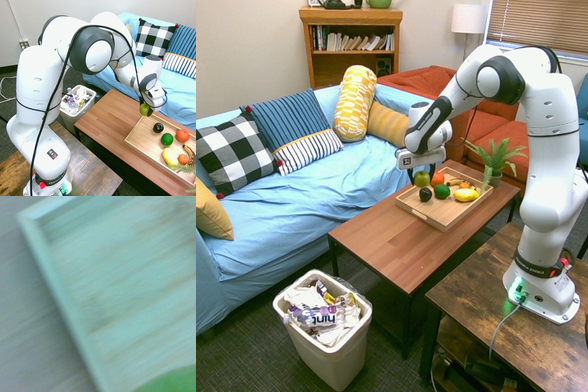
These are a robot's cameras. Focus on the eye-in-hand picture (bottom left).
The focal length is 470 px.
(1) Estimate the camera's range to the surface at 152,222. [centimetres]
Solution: Maybe 28.3 centimetres.
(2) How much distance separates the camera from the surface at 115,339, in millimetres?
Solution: About 281 millimetres from the camera.
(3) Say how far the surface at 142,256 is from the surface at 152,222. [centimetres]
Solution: approx 2.2 centimetres
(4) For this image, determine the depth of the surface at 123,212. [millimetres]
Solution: Somewhere near 281 millimetres.
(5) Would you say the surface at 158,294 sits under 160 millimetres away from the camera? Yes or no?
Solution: No
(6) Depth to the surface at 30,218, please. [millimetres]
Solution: 259 millimetres from the camera.
